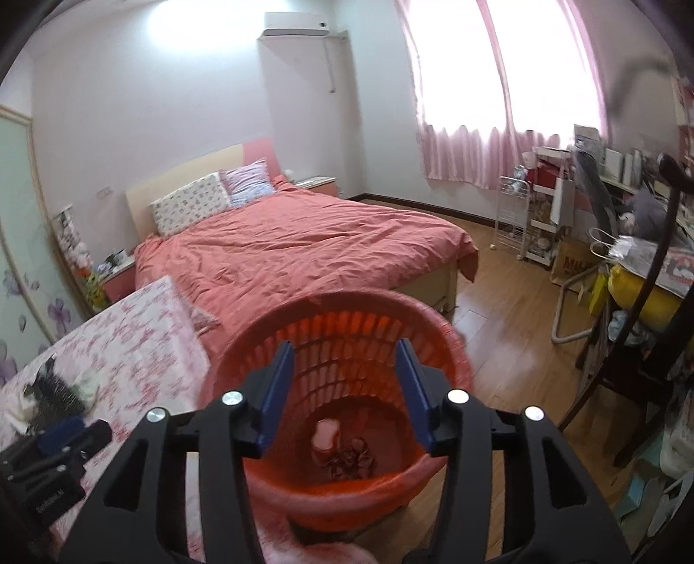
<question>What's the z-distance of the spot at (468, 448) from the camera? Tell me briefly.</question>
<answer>The camera is separated from the spot at (468, 448) by 5.6 centimeters.</answer>
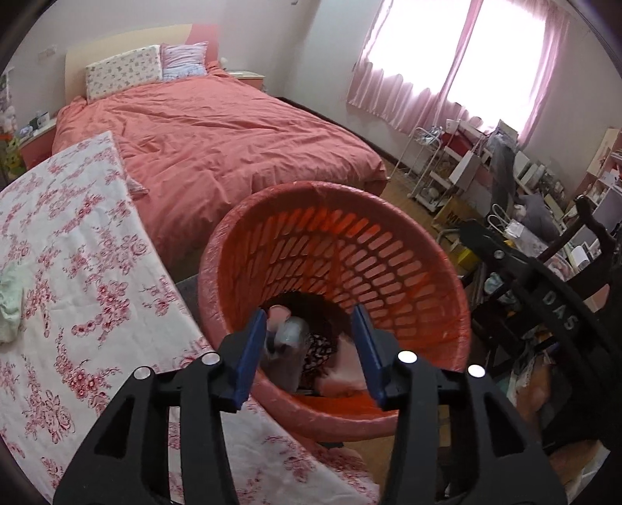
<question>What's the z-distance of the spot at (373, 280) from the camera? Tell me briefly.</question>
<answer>The camera is separated from the spot at (373, 280) by 36.6 centimeters.</answer>
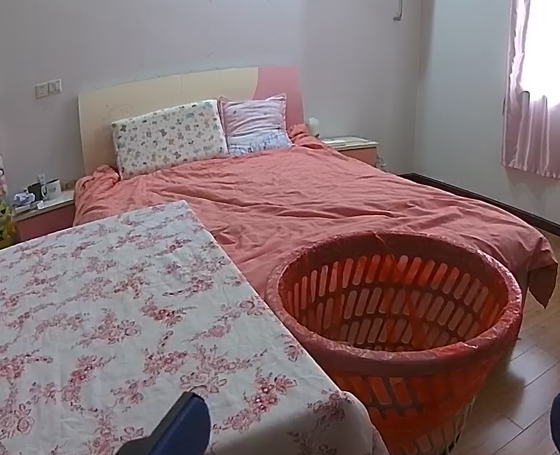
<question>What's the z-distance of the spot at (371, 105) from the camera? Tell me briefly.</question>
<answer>The camera is separated from the spot at (371, 105) by 320.3 centimeters.</answer>
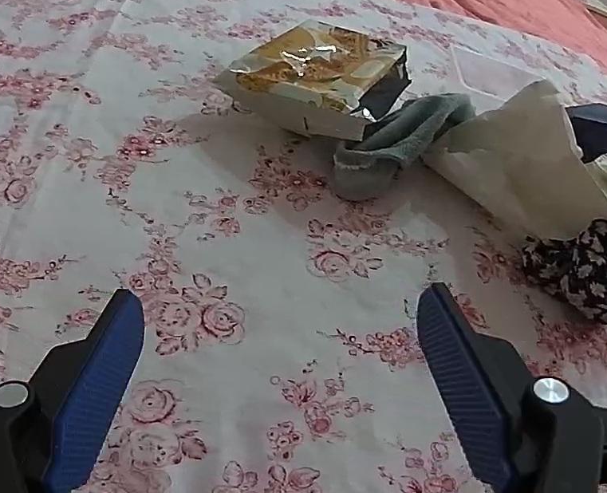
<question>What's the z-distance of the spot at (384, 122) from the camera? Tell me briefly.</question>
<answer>The camera is separated from the spot at (384, 122) by 24.4 centimeters.</answer>
